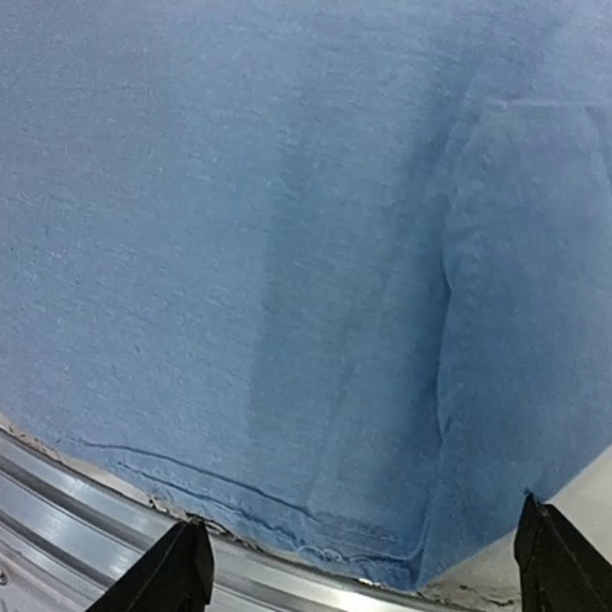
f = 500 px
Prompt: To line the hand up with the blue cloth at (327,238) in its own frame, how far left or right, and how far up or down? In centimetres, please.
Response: left 0.5 cm and up 5.0 cm

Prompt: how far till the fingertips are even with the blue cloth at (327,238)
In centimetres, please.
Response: 4.2 cm

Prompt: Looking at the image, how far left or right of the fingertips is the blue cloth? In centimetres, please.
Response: left 0.5 cm

